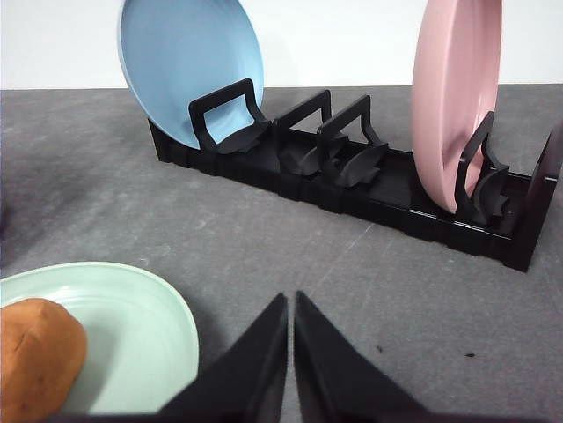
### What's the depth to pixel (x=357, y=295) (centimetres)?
28.6 centimeters

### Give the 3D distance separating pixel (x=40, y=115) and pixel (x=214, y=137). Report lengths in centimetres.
36.9 centimeters

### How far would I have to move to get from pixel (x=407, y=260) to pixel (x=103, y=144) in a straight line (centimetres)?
43.3 centimeters

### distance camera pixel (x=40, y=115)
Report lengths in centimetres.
65.5 centimeters

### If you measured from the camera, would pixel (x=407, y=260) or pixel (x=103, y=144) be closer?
pixel (x=407, y=260)

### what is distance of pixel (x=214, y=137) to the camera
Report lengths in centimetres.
47.7 centimeters

